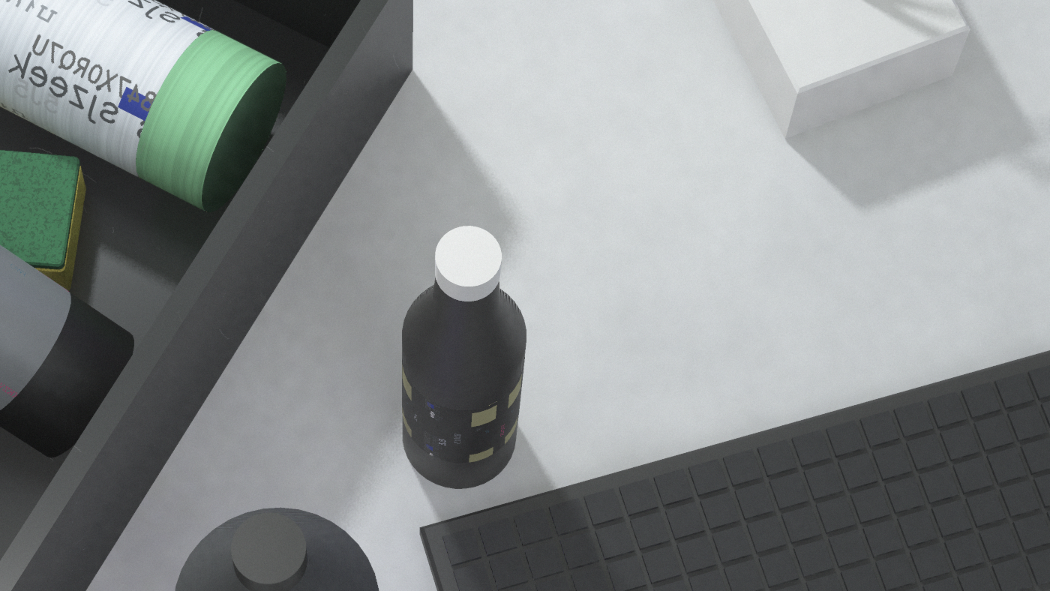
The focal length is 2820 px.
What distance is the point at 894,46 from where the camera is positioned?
1.517m

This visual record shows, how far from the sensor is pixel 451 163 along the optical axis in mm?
1543

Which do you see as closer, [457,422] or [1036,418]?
[457,422]

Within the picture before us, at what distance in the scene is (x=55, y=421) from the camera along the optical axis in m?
1.407

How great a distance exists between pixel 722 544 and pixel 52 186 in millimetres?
398

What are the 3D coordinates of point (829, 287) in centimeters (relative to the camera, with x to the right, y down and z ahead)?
(16.5, -0.4, 152.3)

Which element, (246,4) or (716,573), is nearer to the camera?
(716,573)

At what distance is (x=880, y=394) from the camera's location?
149.9 cm

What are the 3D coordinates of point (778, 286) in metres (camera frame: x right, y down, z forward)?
(0.137, -0.005, 1.522)

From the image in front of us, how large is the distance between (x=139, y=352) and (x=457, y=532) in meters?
0.196

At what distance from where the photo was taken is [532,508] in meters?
1.452

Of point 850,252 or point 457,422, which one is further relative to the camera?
point 850,252

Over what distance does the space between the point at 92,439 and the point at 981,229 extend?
19.95 inches

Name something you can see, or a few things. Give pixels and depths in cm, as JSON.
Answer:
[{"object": "bottle", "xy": [463, 366], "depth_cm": 132.8}]

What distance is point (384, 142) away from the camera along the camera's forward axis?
5.074 ft

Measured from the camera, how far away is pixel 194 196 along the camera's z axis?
4.831ft

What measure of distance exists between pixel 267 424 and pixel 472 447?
128mm

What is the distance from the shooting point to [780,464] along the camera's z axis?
1463mm
